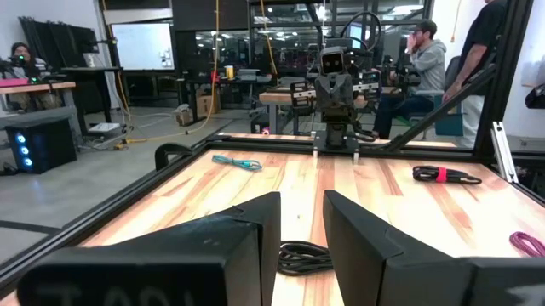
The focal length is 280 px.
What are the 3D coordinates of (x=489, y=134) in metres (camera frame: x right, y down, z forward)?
(0.518, -0.051, 0.661)

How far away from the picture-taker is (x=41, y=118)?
253.4 cm

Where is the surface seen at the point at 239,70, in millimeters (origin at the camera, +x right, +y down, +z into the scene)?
(-472, -1138, 3656)

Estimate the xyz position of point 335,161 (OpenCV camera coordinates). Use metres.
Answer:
(0.154, 0.016, 0.709)

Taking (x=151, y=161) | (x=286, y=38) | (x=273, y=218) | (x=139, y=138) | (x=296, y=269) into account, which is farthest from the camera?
(x=286, y=38)

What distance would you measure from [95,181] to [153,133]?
5.176 feet

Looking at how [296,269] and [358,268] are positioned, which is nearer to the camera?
[358,268]

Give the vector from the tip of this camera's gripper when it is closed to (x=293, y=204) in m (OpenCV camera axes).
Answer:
(0.023, 0.070, 0.395)

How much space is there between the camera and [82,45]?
3.322 meters

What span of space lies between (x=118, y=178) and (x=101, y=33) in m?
2.779

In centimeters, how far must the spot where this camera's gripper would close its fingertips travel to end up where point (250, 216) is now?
3.4

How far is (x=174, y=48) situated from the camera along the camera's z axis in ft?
12.613

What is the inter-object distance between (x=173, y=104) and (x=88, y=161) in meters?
2.218

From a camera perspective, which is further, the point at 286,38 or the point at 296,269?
the point at 286,38

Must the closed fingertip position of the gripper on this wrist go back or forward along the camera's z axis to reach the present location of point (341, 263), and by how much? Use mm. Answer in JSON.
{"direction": "back", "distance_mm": 27}

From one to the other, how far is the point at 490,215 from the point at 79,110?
3.841 m

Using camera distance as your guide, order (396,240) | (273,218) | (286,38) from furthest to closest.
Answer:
1. (286,38)
2. (273,218)
3. (396,240)

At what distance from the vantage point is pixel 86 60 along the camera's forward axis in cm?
337.9

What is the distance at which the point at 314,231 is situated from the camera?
0.426m

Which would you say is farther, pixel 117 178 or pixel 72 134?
pixel 72 134

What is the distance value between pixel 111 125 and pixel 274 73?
2.192 meters

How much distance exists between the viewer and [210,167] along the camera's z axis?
2.204 ft

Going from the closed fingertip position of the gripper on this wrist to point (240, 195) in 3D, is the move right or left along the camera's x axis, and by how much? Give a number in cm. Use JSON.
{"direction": "left", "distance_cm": 7.8}

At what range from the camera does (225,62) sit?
3.934m

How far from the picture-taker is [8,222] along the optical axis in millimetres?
1739

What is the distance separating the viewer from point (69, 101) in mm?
2877

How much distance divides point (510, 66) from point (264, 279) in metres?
0.793
